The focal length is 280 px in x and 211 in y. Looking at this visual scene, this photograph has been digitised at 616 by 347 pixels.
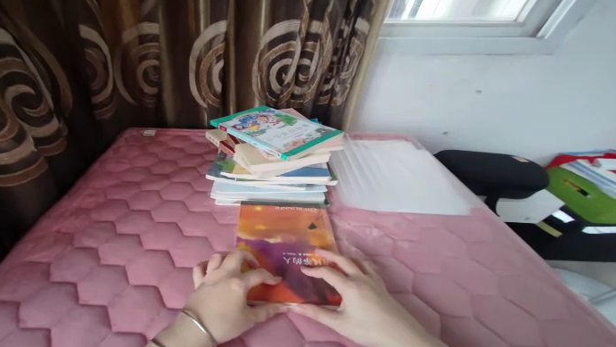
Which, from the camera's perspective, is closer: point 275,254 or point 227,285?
point 227,285

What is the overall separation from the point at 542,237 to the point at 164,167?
4.920ft

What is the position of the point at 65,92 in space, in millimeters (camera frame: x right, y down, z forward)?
(-457, -205, 426)

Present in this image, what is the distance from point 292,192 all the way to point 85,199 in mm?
398

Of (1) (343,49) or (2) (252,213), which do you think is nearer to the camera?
(2) (252,213)

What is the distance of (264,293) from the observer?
368mm

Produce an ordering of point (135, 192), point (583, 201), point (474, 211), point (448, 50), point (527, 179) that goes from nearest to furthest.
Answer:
1. point (135, 192)
2. point (474, 211)
3. point (448, 50)
4. point (527, 179)
5. point (583, 201)

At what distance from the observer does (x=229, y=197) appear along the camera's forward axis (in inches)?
20.36

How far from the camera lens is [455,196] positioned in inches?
23.99

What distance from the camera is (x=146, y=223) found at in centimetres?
44.6

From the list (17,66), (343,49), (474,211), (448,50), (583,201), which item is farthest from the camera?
(583,201)

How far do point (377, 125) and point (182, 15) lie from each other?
0.74 meters

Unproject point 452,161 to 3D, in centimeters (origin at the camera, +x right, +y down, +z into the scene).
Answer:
(42.6, -5.4, 101.5)

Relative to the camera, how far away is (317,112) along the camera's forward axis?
0.82 m

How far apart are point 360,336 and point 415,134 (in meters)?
0.94

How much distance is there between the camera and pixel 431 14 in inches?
46.11

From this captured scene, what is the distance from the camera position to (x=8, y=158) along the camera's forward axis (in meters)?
0.31

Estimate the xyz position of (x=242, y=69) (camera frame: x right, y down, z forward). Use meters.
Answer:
(-0.167, -0.355, 0.681)

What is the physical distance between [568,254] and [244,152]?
1.53 meters

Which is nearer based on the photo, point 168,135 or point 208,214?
point 208,214

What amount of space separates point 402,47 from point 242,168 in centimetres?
68.5

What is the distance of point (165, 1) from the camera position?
51.2 centimetres

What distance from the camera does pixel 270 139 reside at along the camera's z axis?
48.2 centimetres
